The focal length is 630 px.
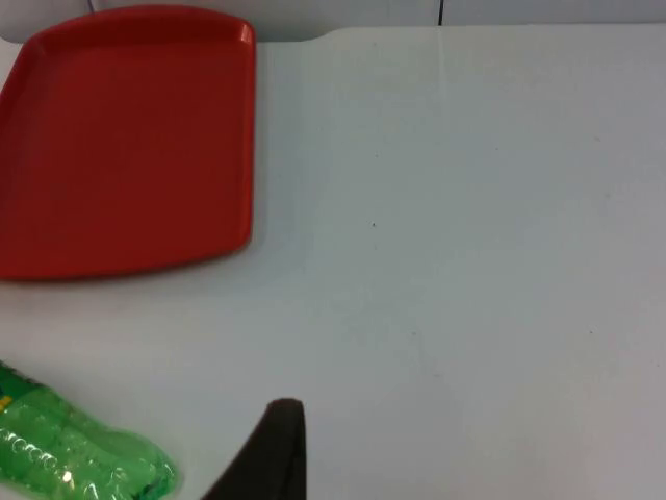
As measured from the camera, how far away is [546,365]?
0.438 m

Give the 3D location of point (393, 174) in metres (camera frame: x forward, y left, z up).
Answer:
(0.567, -0.056, 0.084)

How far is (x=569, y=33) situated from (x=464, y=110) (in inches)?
7.25

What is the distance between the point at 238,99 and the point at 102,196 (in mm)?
173

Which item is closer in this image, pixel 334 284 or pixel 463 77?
pixel 334 284

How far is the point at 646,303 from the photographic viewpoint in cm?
46.8

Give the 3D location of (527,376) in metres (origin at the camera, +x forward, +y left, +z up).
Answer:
(0.432, -0.132, -0.074)

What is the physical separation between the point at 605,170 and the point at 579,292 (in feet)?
0.473

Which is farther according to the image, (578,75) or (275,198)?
(578,75)

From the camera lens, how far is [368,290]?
48.5cm

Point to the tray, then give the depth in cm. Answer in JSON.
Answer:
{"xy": [126, 135], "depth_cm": 61.3}

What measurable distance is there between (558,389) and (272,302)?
0.692ft

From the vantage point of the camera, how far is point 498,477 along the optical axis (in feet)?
1.277

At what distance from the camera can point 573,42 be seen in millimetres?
689

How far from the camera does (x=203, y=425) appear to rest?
419 mm

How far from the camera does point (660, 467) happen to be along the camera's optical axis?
390 mm

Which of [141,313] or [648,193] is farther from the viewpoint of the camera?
[648,193]

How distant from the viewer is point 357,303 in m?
0.477
